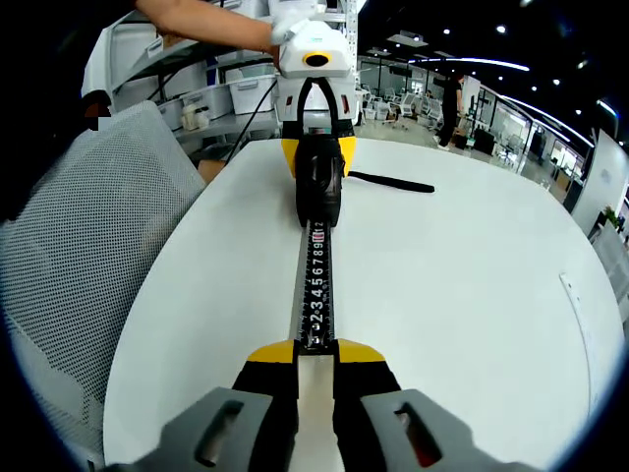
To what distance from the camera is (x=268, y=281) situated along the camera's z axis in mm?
177

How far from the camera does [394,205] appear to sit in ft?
0.859

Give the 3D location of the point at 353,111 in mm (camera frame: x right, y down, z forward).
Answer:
(42, -156, 209)

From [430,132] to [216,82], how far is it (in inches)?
165.61

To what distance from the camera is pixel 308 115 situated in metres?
0.925

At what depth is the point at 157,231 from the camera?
22.3cm

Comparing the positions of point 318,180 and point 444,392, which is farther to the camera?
point 318,180

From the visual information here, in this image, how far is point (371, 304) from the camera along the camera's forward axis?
161 millimetres

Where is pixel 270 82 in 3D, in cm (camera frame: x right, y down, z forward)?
(-26.2, -90.5, 89.2)

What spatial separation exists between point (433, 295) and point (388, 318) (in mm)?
52

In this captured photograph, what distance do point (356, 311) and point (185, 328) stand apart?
0.468 feet

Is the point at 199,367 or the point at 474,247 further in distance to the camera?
the point at 474,247

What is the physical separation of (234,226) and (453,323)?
24.7 cm

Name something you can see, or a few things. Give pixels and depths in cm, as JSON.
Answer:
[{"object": "strip", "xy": [314, 349], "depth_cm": 11.5}]

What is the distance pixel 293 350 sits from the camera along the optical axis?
89 mm

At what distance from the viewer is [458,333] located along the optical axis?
13.4 centimetres

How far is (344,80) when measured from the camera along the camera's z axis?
193 millimetres

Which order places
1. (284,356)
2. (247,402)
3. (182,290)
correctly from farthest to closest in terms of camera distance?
1. (182,290)
2. (284,356)
3. (247,402)
